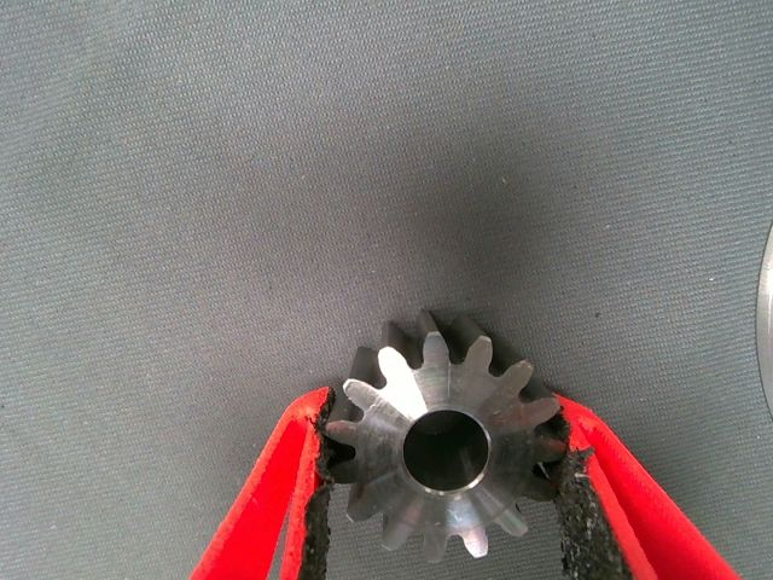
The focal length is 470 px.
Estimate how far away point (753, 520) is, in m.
0.107
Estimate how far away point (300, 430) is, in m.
0.084
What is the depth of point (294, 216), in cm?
9.5
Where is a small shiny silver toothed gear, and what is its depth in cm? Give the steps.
Pixel: (449, 447)
Endpoints: (351, 378), (516, 498)
Size in pixels = √((516 − 351)² + (498 − 378)²) = 204 px
Real size ≈ 3.6 cm
Depth = focal length × real size / size in pixels = 470 × 3.6 / 204 = 8.3 cm
